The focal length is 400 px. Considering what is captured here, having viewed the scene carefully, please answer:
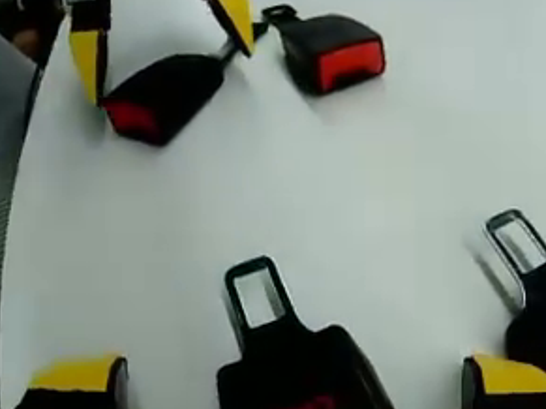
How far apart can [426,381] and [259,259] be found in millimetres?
82

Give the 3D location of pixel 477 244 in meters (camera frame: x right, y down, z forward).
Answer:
(0.085, 0.017, 0.150)

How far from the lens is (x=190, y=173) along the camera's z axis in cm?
21.4

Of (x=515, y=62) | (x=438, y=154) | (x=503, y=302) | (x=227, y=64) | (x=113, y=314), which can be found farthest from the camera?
(x=227, y=64)

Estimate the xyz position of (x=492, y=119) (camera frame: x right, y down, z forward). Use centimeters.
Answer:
(12.4, -4.8, 19.7)

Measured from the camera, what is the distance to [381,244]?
0.527ft

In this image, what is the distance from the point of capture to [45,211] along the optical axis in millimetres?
219

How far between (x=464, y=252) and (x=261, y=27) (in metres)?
0.25

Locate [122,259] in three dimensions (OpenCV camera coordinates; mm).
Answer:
(-73, 27, 182)

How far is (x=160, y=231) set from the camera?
189 mm

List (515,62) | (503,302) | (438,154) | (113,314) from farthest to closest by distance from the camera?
(515,62), (438,154), (113,314), (503,302)

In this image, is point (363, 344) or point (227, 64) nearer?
point (363, 344)

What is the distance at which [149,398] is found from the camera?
13.4cm

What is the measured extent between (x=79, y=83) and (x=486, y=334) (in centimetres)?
36.9

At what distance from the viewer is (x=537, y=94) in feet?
0.67

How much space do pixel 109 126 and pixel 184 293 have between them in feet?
0.52

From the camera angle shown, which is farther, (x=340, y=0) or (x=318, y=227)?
(x=340, y=0)

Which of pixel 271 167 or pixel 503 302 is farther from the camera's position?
pixel 271 167

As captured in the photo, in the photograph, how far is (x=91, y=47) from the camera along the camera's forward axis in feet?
0.72

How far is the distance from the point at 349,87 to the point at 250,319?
15.8 cm

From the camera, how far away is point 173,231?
188 mm

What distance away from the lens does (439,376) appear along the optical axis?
0.12 m

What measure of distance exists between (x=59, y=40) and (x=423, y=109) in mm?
460
